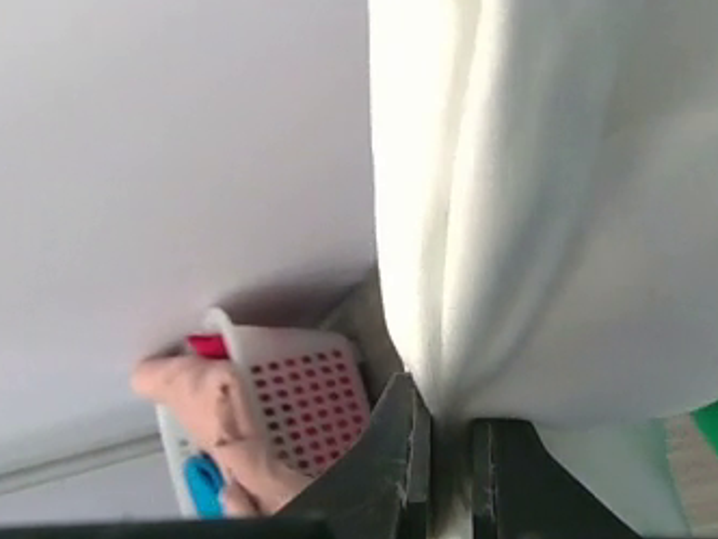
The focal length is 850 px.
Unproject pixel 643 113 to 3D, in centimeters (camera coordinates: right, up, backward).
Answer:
(4.7, 2.6, -13.5)

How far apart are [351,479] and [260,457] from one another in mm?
470

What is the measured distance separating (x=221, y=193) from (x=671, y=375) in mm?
320

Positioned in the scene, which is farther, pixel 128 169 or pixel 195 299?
pixel 195 299

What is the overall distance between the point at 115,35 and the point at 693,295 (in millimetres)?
208

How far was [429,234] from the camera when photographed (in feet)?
0.39

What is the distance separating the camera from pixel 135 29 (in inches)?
10.90

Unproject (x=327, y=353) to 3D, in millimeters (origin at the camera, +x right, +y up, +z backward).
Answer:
(-21, -63, -638)

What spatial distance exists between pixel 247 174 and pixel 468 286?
0.31 m

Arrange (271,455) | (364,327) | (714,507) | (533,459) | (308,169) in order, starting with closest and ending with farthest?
(533,459), (714,507), (308,169), (271,455), (364,327)

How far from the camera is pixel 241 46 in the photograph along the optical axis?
0.30 metres

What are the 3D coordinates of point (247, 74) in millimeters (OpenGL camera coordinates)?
(-40, 72, -323)

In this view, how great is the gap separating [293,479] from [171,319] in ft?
0.52

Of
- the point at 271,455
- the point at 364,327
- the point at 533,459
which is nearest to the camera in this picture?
the point at 533,459

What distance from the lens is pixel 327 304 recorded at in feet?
2.29

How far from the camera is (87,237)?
42.9 centimetres

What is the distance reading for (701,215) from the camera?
5.22 inches

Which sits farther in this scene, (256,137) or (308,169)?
(308,169)

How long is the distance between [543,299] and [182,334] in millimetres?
576

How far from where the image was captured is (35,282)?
1.526 feet

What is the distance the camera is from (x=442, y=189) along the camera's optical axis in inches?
4.65

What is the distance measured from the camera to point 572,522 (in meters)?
0.08

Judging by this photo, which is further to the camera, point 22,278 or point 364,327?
point 364,327
